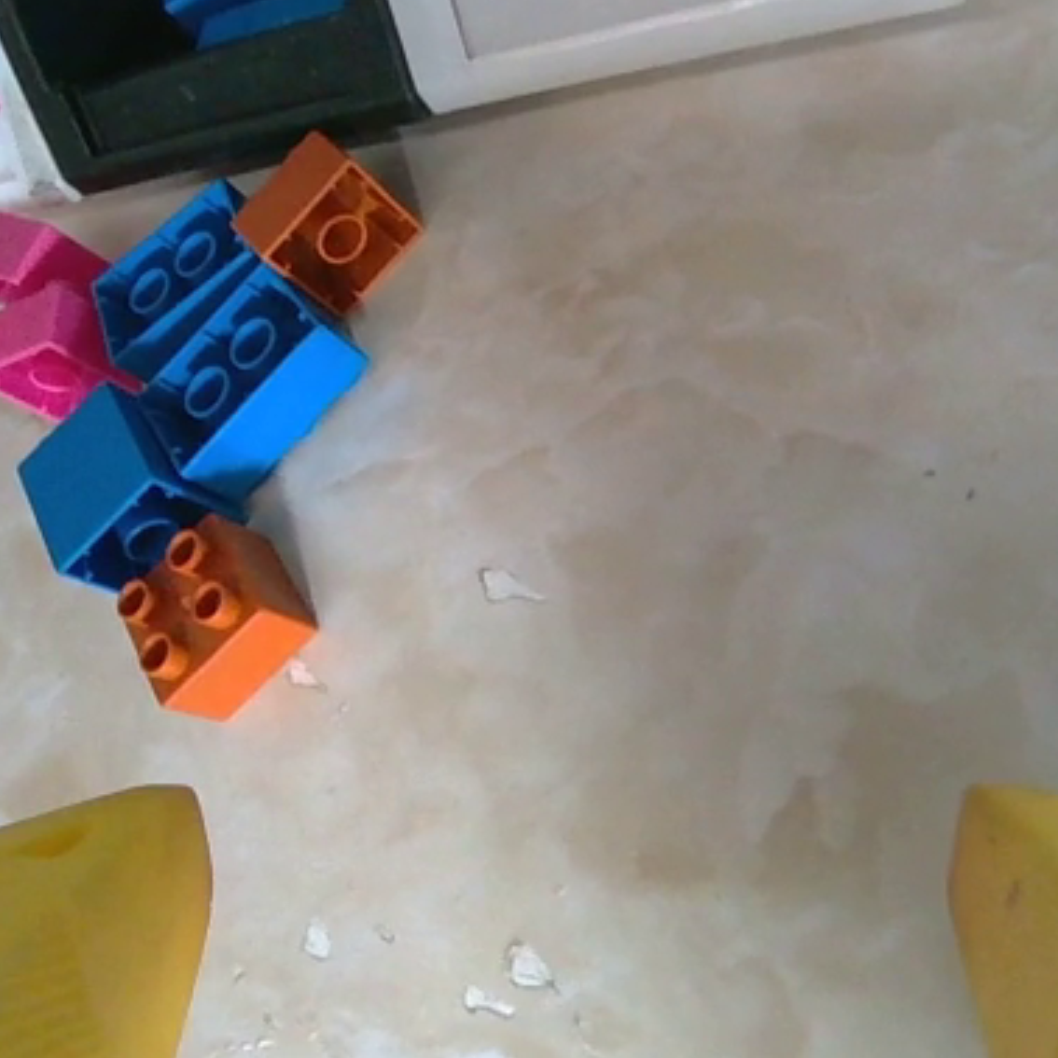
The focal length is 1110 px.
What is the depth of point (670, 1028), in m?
0.18
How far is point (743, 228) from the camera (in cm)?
23.8
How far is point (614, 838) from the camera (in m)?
0.20
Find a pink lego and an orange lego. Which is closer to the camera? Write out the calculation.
Pink lego: pixel (34, 351), depth ≈ 28.4 cm
Orange lego: pixel (216, 617), depth ≈ 23.0 cm
Compare the depths: 23.0 < 28.4
Closer: orange lego
